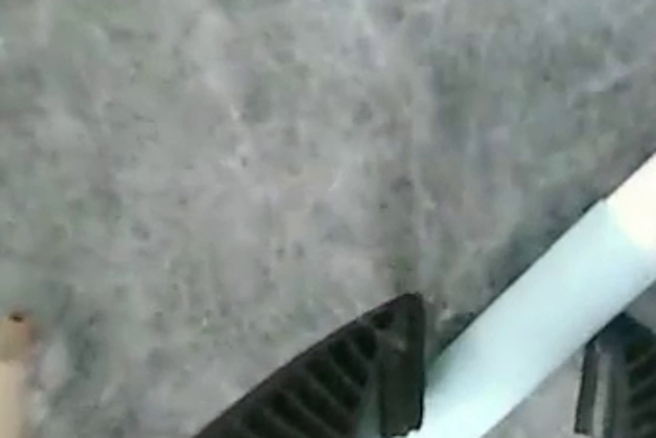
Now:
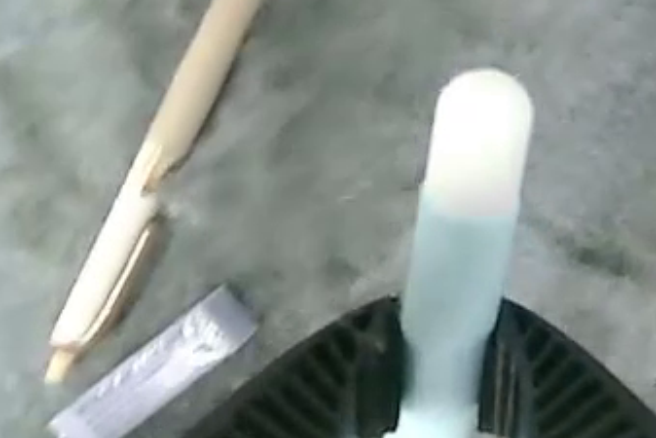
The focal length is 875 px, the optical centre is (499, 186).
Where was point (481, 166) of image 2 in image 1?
moved
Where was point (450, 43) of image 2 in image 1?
out of view
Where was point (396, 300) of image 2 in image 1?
on the gripper
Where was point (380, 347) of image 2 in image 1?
on the gripper
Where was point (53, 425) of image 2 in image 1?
out of view
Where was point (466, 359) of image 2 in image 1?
moved
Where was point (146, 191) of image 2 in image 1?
out of view
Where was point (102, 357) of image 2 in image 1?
out of view
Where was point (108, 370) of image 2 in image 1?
out of view
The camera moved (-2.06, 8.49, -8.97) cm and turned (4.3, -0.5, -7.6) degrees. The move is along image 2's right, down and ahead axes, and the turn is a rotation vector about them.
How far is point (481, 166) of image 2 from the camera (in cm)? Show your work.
In image 1: it moved, so can't triangulate
Estimated depth ≈ 11.6 cm
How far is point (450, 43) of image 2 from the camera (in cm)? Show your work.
In image 1: out of view, so can't triangulate
Estimated depth ≈ 21.7 cm
